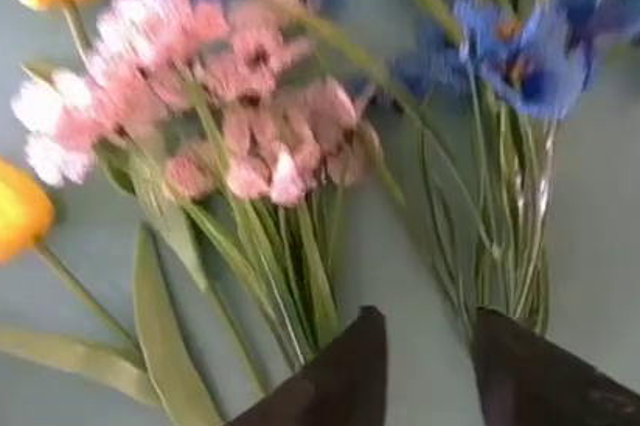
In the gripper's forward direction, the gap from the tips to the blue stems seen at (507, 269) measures 6.3 cm.
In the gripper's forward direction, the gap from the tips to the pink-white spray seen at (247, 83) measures 6.8 cm.
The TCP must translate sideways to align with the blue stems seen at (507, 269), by 3.1 cm to the right.
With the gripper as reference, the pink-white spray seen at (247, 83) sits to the left.
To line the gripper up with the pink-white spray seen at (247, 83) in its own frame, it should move 5.4 cm to the left and 4.8 cm up.
